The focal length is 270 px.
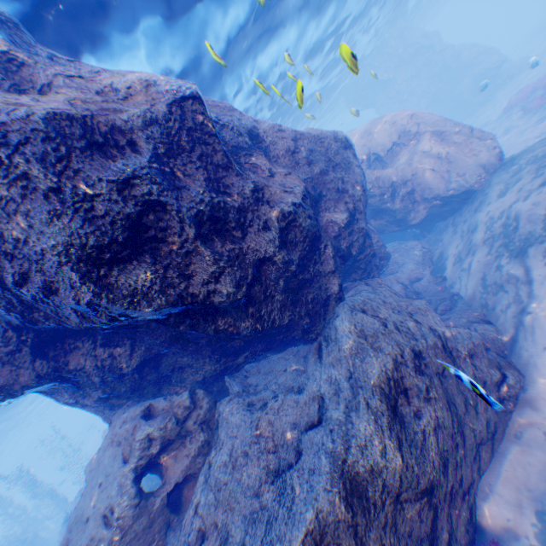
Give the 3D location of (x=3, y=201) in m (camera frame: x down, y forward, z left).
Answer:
(-0.79, 3.03, 2.99)

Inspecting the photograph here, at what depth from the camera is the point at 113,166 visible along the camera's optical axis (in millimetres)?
3523

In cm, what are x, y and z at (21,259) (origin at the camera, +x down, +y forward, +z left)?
(-15, 312, 287)

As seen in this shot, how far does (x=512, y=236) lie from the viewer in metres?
7.21

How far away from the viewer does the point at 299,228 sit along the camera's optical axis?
5.24 metres

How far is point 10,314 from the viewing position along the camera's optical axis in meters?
3.81

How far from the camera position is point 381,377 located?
14.7ft

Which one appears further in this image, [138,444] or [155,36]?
[155,36]

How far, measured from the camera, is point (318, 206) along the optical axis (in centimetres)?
714

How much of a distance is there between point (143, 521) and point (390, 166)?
14.1m

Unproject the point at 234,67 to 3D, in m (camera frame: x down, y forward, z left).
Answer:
(-9.74, 12.96, 1.84)

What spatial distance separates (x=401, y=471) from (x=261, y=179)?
218 inches

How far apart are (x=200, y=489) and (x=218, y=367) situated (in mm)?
2102

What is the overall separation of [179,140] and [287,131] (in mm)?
4008

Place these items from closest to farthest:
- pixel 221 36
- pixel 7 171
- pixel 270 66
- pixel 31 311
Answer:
1. pixel 7 171
2. pixel 31 311
3. pixel 221 36
4. pixel 270 66

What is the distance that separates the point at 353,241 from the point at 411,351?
3.30 meters

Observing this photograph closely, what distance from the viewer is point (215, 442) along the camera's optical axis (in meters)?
5.17

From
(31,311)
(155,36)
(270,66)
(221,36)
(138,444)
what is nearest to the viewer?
(31,311)

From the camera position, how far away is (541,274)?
233 inches

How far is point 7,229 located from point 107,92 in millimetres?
2837

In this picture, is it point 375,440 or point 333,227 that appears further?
point 333,227

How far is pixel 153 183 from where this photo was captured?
12.3 feet

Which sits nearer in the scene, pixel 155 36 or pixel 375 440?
pixel 375 440
